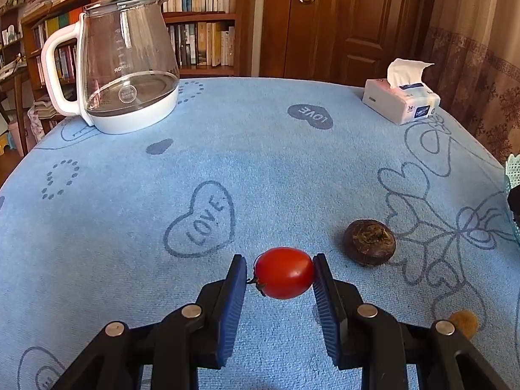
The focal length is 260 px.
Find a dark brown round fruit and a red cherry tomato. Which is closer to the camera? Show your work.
Dark brown round fruit: pixel (367, 239), depth ≈ 18.8 cm
Red cherry tomato: pixel (282, 271), depth ≈ 11.0 cm
Comparison: 11.0 < 18.8
Closer to the camera: red cherry tomato
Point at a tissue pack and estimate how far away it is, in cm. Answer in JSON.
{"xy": [412, 101], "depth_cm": 36.3}
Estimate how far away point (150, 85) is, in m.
0.294
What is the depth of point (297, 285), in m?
0.111
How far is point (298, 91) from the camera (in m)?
0.430
